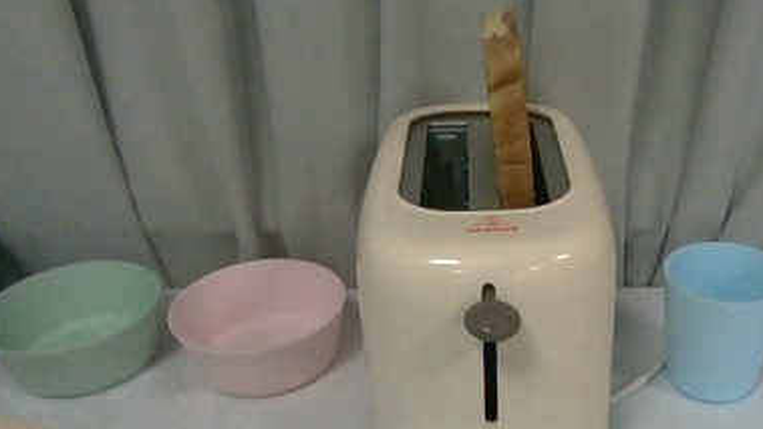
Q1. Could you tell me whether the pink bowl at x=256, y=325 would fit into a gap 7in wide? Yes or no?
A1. Yes

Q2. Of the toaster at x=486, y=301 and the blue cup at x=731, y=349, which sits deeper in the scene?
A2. The blue cup

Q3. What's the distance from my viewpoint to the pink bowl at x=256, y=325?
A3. 58.1cm

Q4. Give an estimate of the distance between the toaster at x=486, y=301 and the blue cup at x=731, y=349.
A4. 20.2cm

